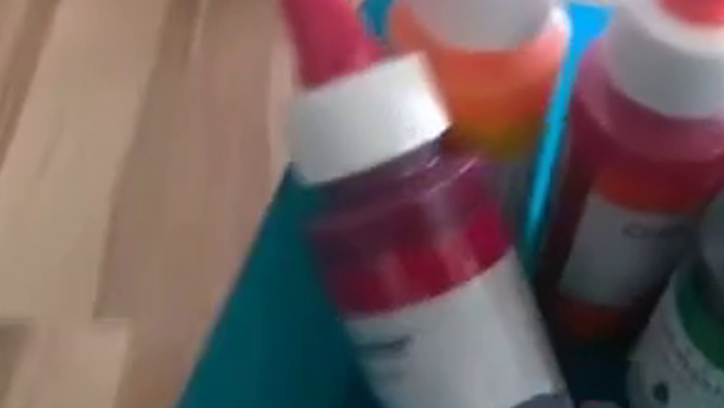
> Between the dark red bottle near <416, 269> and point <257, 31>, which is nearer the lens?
the dark red bottle near <416, 269>
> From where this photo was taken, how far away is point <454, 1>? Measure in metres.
around 0.141 m
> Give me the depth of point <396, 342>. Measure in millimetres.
around 139 mm
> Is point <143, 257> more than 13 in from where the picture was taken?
no
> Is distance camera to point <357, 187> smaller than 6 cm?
no
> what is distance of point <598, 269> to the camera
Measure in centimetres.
around 17.0 cm
